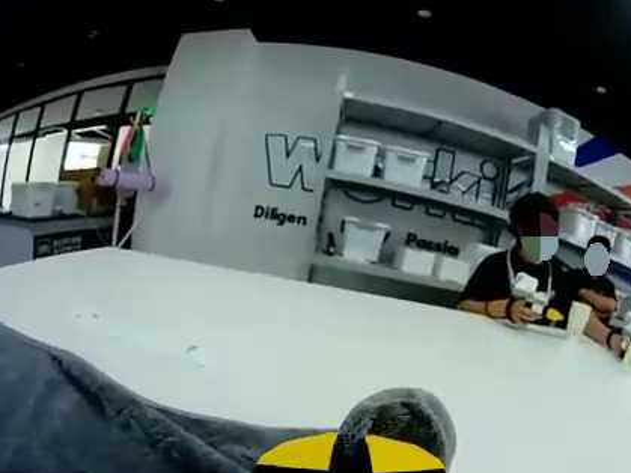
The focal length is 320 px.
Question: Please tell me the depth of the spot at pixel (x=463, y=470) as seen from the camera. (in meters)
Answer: 0.22

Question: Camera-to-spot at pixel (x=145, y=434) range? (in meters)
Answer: 0.20

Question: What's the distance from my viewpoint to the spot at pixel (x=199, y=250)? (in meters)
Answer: 2.69

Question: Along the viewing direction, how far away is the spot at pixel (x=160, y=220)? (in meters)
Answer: 2.64

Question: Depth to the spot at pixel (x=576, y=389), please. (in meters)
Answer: 0.40

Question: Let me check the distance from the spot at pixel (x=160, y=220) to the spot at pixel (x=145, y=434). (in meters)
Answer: 2.75

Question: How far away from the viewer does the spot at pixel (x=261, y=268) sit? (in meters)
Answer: 2.76

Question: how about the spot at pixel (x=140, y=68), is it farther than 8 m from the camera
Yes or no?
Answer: no

